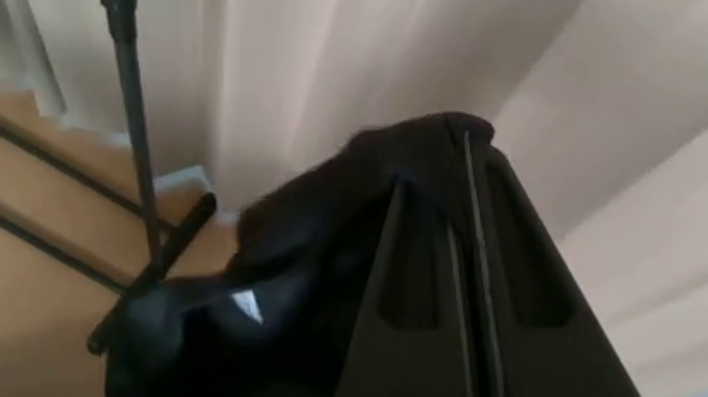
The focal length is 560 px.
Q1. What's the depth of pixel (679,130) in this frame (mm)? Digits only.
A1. 572

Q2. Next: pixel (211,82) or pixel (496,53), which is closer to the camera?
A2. pixel (496,53)

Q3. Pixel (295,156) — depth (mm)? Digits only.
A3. 1162

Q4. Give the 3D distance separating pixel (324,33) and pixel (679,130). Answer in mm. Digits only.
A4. 503

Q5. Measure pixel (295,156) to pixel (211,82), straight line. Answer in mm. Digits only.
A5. 217

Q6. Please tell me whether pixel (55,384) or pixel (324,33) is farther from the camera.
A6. pixel (55,384)

